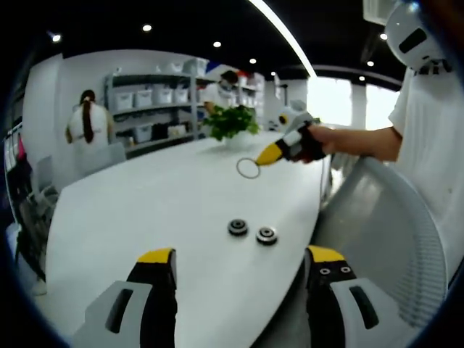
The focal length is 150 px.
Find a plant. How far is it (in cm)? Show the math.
Pixel: (228, 122)
Endpoints: (206, 125), (253, 117)
Apparent span = sqrt((253 - 206)^2 + (125 - 117)^2) = 48 px
True span ≈ 30.3 cm
Depth = focal length * true span / apparent span = 150 * 30.3 / 48 = 94.7 cm
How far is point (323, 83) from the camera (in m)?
3.782
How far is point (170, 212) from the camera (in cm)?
38.5
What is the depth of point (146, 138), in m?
2.073
